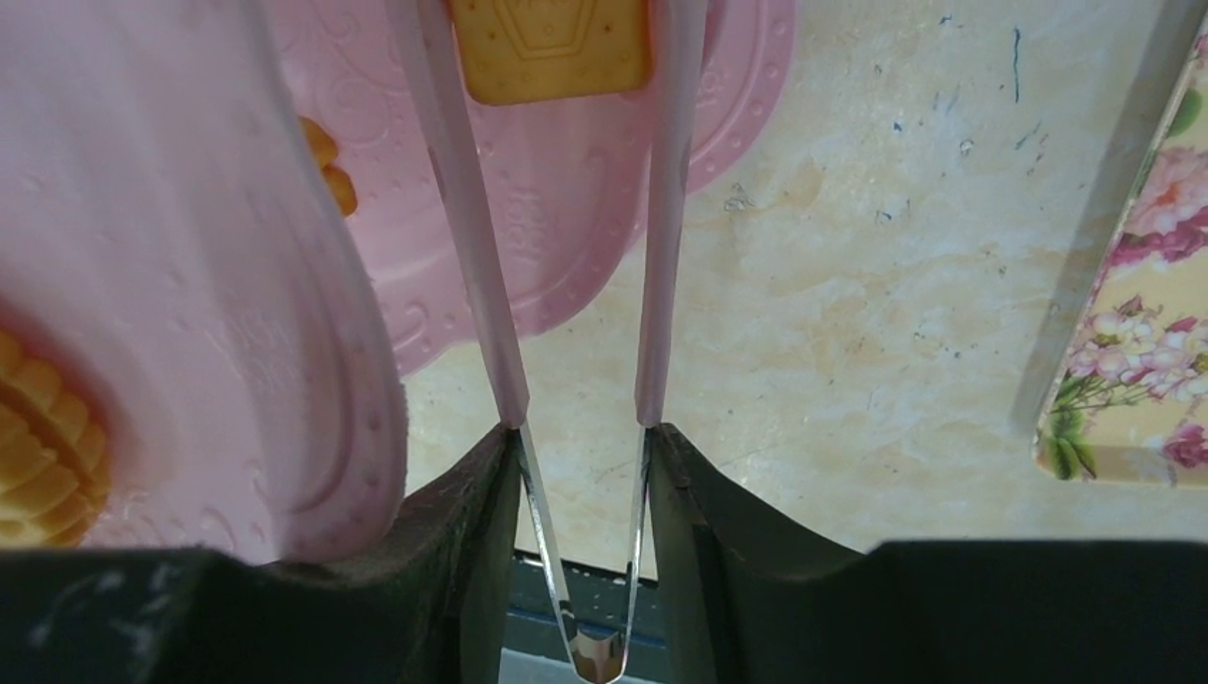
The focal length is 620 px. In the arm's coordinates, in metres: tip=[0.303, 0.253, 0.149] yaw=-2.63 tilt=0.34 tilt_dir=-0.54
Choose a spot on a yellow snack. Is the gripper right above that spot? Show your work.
Yellow snack: at (547, 49)
Going straight down, the gripper lands at: (648, 226)
Offset right in the image: about -0.012 m
Offset up in the image: about 0.081 m
Image right, in the arm's axes = (cos(yaw), sin(yaw)) = (cos(-2.63), sin(-2.63)) = (-0.872, -0.490)
Image up, in the arm's axes = (-sin(yaw), cos(yaw)) = (0.490, -0.872)
Move = offset right * image right + offset up * image up = -0.012 * (-0.872, -0.490) + 0.081 * (0.490, -0.872) = (0.050, -0.065) m
New position = tip + move = (0.303, 0.253) + (0.050, -0.065) = (0.353, 0.188) m
Length of the move = sqrt(0.050^2 + (-0.065)^2) = 0.082 m
Lined up (within 0.02 m)? 0.082 >= 0.02, so no
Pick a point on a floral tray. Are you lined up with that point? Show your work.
Floral tray: at (1126, 416)
Going straight down, the gripper lands at: (648, 226)
Offset right in the image: about 0.217 m
Offset up in the image: about -0.071 m
Image right, in the arm's axes = (cos(yaw), sin(yaw)) = (cos(-2.63), sin(-2.63)) = (-0.872, -0.490)
Image up, in the arm's axes = (-sin(yaw), cos(yaw)) = (0.490, -0.872)
Move = offset right * image right + offset up * image up = 0.217 * (-0.872, -0.490) + (-0.071) * (0.490, -0.872) = (-0.224, -0.044) m
New position = tip + move = (0.303, 0.253) + (-0.224, -0.044) = (0.079, 0.209) m
Length of the move = sqrt((-0.224)^2 + (-0.044)^2) = 0.228 m
Lined up (within 0.02 m)? 0.228 >= 0.02, so no
